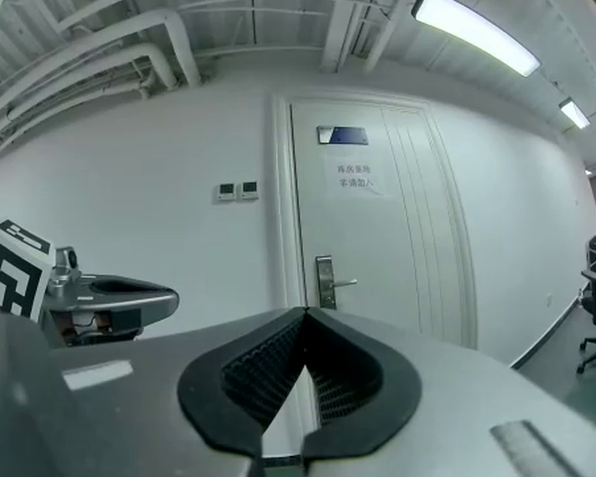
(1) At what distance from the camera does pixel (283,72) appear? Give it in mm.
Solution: Roughly 982 mm
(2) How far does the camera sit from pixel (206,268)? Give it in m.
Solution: Roughly 0.846 m
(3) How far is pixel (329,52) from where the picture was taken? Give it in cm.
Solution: Roughly 86.0 cm
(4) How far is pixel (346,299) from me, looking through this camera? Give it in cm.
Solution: Roughly 86.8 cm
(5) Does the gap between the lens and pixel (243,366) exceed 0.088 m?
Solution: Nope
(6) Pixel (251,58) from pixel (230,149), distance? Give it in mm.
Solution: Roughly 724 mm
